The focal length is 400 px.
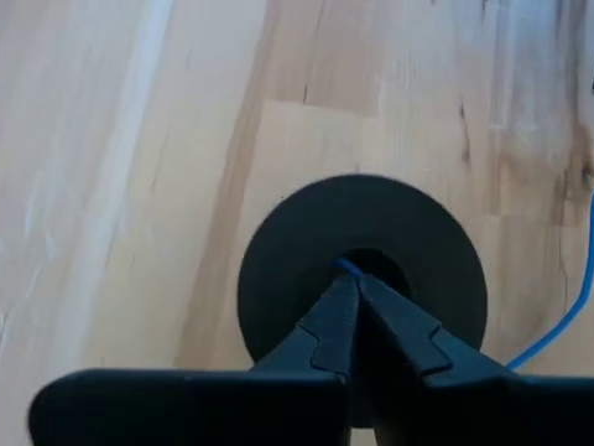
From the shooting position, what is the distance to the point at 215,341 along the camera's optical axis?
0.472ft

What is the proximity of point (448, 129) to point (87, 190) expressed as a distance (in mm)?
146

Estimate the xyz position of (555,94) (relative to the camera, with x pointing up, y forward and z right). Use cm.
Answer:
(5.5, 16.8, 11.1)

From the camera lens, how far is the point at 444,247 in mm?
116

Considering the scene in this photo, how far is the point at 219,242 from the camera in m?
0.15

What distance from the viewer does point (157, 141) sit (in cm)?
16.1

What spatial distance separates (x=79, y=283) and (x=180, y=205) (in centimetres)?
4.6

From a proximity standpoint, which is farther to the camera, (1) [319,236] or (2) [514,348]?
(2) [514,348]

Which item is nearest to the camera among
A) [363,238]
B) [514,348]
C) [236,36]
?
[363,238]

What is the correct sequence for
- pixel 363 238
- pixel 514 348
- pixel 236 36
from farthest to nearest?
1. pixel 236 36
2. pixel 514 348
3. pixel 363 238

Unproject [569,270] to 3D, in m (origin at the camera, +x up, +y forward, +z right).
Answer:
(-0.019, 0.152, 0.106)

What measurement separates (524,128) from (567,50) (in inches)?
1.78

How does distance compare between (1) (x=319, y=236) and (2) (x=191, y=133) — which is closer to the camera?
(1) (x=319, y=236)

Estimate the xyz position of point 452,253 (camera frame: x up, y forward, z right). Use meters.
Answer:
(-0.009, 0.115, 0.045)

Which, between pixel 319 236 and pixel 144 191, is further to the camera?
pixel 144 191

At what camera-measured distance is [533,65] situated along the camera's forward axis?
171mm

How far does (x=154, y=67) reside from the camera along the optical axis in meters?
0.17

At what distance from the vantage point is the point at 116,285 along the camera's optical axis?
0.15 meters

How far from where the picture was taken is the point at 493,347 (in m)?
0.14

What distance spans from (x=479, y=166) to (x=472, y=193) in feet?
0.04

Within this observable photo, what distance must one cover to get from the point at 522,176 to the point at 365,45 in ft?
0.28

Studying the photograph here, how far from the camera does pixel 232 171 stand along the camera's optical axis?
15.8cm

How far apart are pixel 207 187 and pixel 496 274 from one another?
0.383ft
